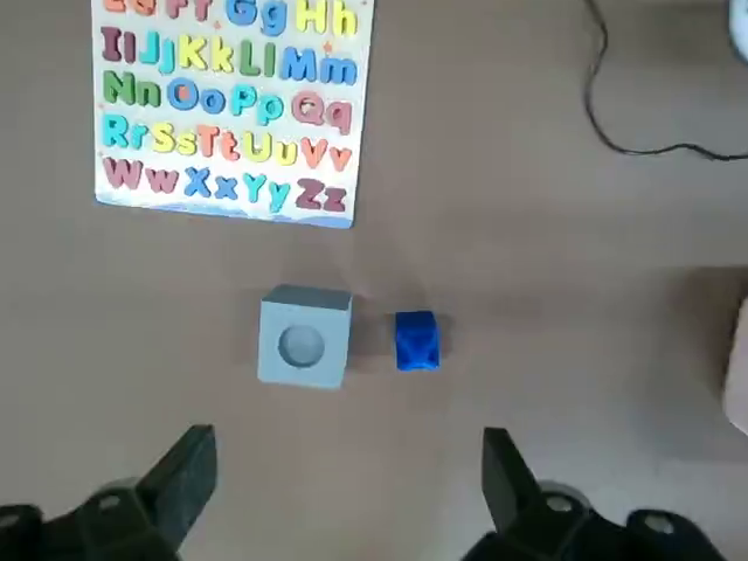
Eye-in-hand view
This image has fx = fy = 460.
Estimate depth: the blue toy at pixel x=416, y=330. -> about 493 mm
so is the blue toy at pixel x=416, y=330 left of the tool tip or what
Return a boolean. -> false
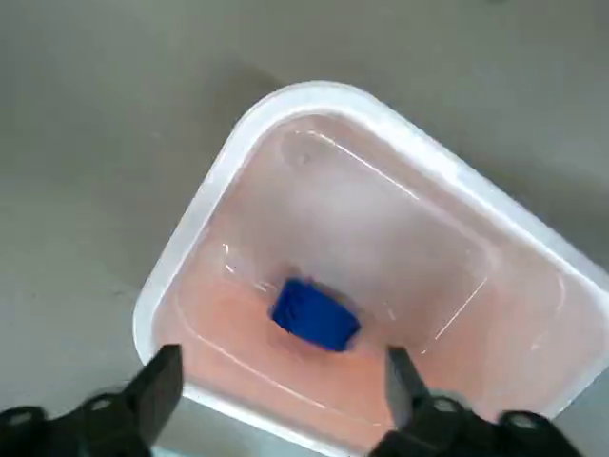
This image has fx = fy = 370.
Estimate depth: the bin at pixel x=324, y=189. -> about 360 mm
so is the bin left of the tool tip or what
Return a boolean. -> false
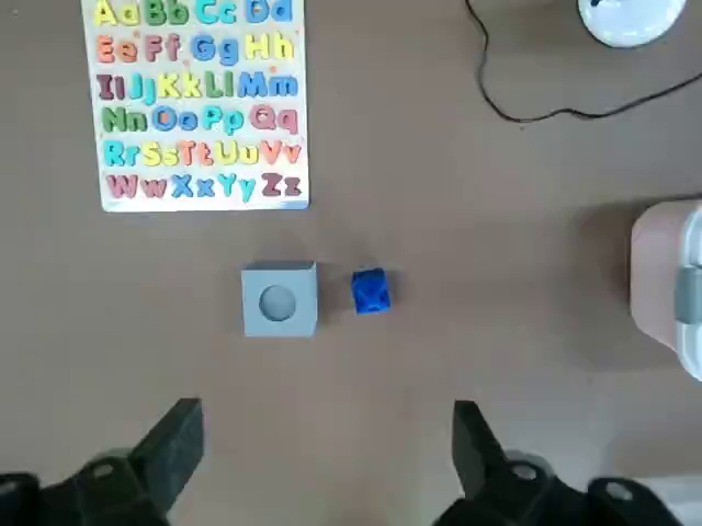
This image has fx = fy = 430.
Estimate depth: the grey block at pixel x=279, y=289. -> about 564 mm
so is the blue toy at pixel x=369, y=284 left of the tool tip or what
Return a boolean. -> false
